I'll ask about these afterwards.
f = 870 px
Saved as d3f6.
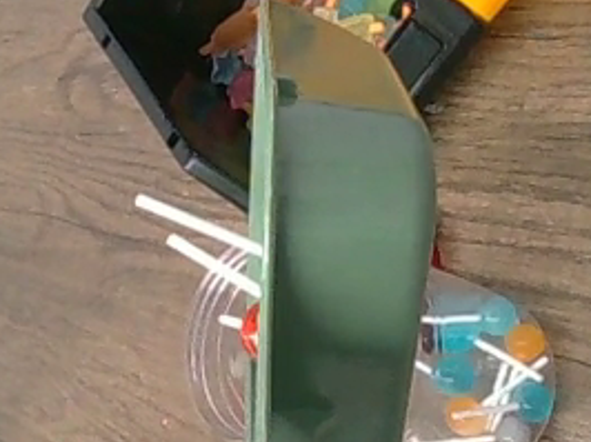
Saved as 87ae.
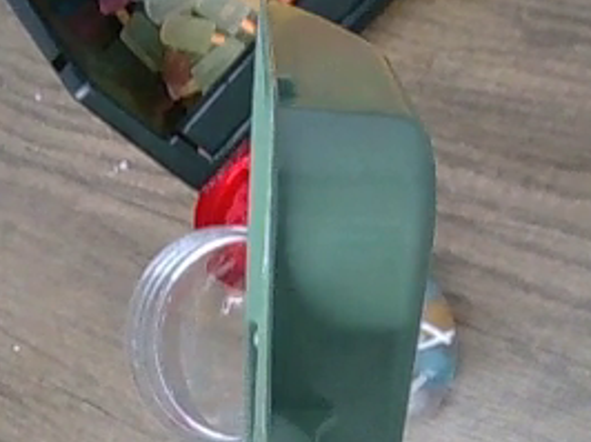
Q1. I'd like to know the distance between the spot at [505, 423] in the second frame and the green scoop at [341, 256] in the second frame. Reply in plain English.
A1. The estimated distance from the green scoop at [341, 256] in the second frame to the spot at [505, 423] in the second frame is 0.239 m.

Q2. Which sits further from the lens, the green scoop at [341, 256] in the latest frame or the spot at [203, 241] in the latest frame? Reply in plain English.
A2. From the camera's viewpoint, the farther of the spot at [203, 241] in the latest frame and the green scoop at [341, 256] in the latest frame is the spot at [203, 241] in the latest frame.

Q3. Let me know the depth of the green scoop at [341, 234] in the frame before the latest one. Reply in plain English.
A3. The green scoop at [341, 234] in the frame before the latest one is at a depth of 0.112 m.

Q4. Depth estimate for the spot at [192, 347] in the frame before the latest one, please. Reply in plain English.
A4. Measured from the camera, the spot at [192, 347] in the frame before the latest one is 0.460 m away.

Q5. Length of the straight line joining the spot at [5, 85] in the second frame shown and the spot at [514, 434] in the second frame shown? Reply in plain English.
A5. The direct distance between the spot at [5, 85] in the second frame shown and the spot at [514, 434] in the second frame shown works out to 0.314 m.

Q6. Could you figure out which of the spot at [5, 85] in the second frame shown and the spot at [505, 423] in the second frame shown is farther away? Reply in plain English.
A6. Checking the spot at [5, 85] in the second frame shown against the spot at [505, 423] in the second frame shown, the farther from the camera turns out to be the spot at [5, 85] in the second frame shown.

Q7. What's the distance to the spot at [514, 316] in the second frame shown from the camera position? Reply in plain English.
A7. From where the picture was taken, the spot at [514, 316] in the second frame shown is about 0.331 m away.

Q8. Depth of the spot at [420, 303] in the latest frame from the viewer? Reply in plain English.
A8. Measured from the camera, the spot at [420, 303] in the latest frame is 0.118 m away.

